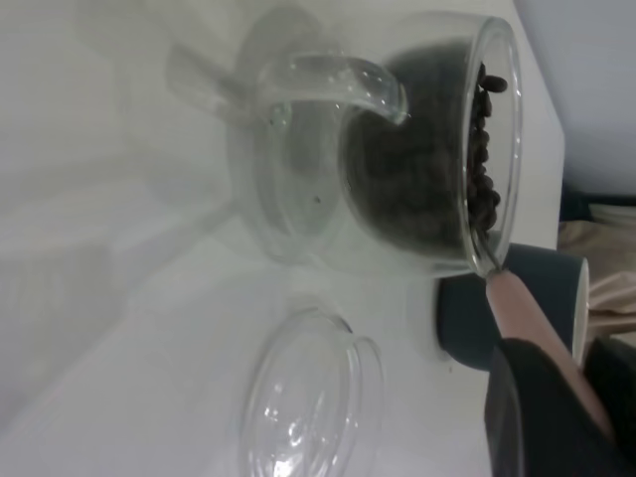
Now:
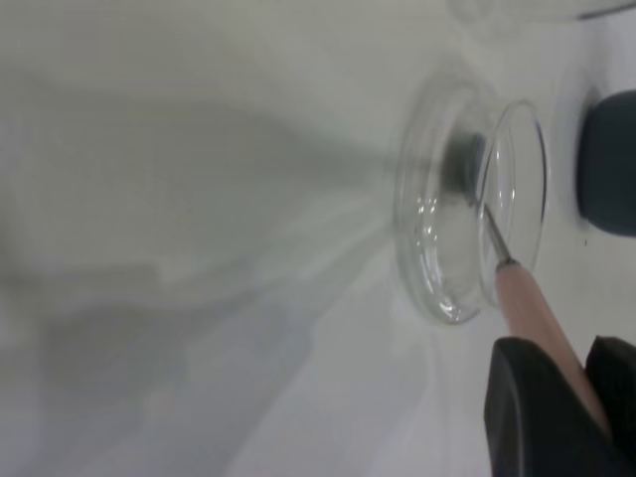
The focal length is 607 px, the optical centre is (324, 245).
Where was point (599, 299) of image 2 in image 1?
[466, 414]
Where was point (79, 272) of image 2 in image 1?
out of view
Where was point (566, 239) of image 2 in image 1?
[426, 381]
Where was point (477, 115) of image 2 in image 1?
[323, 327]
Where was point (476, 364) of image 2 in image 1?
out of view
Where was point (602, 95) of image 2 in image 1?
hidden
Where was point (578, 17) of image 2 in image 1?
hidden
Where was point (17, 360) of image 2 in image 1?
out of view
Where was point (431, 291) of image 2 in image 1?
out of view
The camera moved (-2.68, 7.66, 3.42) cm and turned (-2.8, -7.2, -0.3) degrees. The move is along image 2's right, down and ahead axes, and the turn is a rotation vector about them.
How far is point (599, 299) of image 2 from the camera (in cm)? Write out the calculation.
Same point in image 1: (466, 414)
Lens distortion: small
Corrected for the turn = (466, 414) rotated by (2.8, 7.2, 0.3) degrees = (546, 389)
Disparity in y = 389 - 299 = 90 px
Pixels from centre = 389 - 245 = 144 px
Depth = (focal length · move down - pixels from centre · move ahead) / disparity = (607 · 7.66 - 144 · 3.42) / 90 = (4649.62 - 492.48) / 90 = 4157.14 / 90 = 46.2 cm
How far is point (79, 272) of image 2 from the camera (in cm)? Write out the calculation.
Same point in image 1: out of view, so can't triangulate
Depth ≈ 10.8 cm
